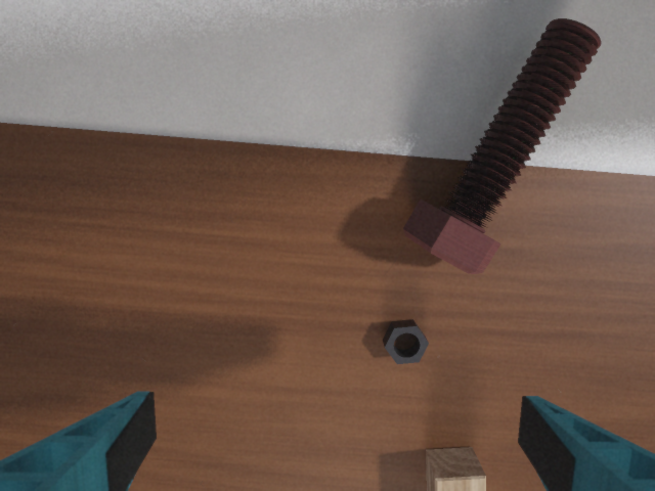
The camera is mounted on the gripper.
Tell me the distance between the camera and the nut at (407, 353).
0.205 meters
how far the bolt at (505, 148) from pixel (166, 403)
0.176 meters
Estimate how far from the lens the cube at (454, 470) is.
0.204 meters
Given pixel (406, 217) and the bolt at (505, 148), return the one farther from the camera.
pixel (406, 217)
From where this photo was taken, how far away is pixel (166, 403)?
0.215 meters
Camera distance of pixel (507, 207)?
0.198 meters
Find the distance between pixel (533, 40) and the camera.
0.186 meters
